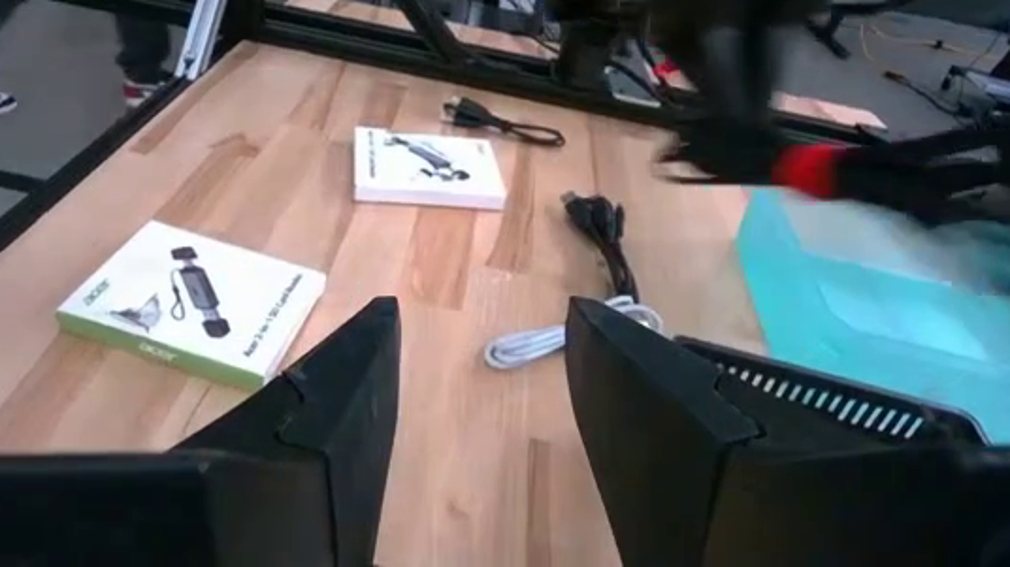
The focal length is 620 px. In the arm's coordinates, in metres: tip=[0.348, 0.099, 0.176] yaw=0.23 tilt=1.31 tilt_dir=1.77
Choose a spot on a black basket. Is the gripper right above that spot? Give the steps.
Black basket: pixel (873, 409)
Going straight down, the gripper lands: below the image
Gap right in the image ≈ 0.229 m
Gap up in the image ≈ 0.122 m
Image right, in the arm's axes = (cos(yaw), sin(yaw)) = (cos(0.23), sin(0.23)) = (0.974, 0.228)
Image up, in the arm's axes = (-sin(yaw), cos(yaw)) = (-0.228, 0.974)
Move = gap right * image right + gap up * image up = 0.229 * (0.974, 0.228) + 0.122 * (-0.228, 0.974) = (0.195, 0.171) m
Target = tip + move = (0.348, 0.099) + (0.195, 0.171) = (0.543, 0.270) m
Distance to move = sqrt(0.195^2 + 0.171^2) = 0.259 m
Lined up (within 0.02 m)? 0.259 >= 0.02, so no
